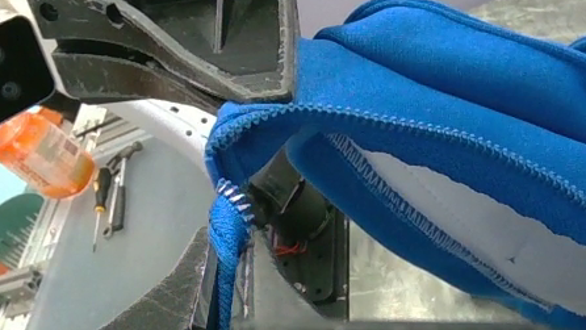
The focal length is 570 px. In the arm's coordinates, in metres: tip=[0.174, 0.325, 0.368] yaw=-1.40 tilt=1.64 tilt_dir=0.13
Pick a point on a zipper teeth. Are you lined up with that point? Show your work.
Zipper teeth: pixel (224, 133)
Spot straight below the gripper: below the image
Gap right in the image ≈ 0.006 m
Gap up in the image ≈ 0.022 m
Image right, in the arm's axes = (cos(yaw), sin(yaw)) = (cos(-1.40), sin(-1.40)) = (0.170, -0.985)
Image up, in the arm's axes = (-sin(yaw), cos(yaw)) = (0.985, 0.170)
Move = gap right × image right + gap up × image up = 0.006 × (0.170, -0.985) + 0.022 × (0.985, 0.170) = (0.023, -0.002) m
New position = tip + move = (0.174, 0.325) + (0.023, -0.002) = (0.197, 0.323) m
Distance to move = √(0.023² + (-0.002)²) = 0.023 m
Lined up (within 0.02 m)? 0.023 ≥ 0.02, so no
